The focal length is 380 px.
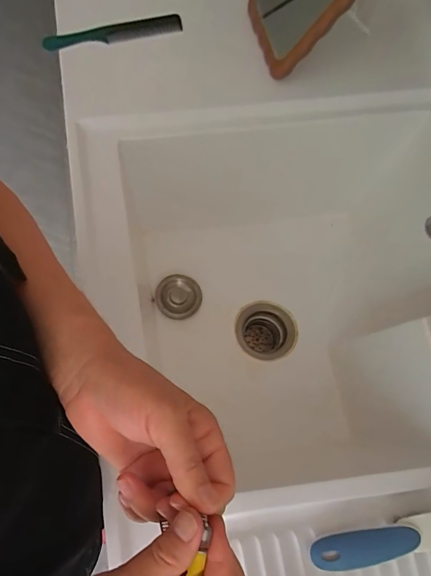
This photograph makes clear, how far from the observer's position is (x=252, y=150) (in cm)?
66.5

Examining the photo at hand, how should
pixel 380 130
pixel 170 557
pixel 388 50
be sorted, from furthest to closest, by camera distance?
pixel 388 50, pixel 380 130, pixel 170 557

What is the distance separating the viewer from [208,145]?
63.5cm

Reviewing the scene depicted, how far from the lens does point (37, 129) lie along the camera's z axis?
1780 millimetres

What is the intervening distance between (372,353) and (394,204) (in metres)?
0.247

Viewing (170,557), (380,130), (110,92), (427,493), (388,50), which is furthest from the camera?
(388,50)

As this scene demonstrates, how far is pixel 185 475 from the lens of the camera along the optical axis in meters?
0.187

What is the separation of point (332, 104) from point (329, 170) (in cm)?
9.2

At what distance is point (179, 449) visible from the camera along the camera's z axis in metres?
0.190

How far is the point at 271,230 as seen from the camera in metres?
0.799

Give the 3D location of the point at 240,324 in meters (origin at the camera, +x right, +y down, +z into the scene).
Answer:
(0.040, 0.079, 0.722)

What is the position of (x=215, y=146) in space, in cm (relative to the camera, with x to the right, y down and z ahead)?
(-1.0, -20.0, 64.0)

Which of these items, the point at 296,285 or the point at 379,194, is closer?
the point at 379,194

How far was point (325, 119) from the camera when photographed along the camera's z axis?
2.144ft

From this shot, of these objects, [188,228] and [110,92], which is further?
[188,228]

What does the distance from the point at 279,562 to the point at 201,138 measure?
1.885 feet

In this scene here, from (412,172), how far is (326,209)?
0.131m

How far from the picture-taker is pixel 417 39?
2.380ft

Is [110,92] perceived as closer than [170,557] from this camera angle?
No

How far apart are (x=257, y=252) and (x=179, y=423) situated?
0.638 meters

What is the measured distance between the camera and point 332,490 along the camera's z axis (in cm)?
42.0

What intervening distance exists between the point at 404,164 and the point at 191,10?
0.476m

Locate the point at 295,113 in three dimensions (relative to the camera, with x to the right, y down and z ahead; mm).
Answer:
(104, -234, 638)
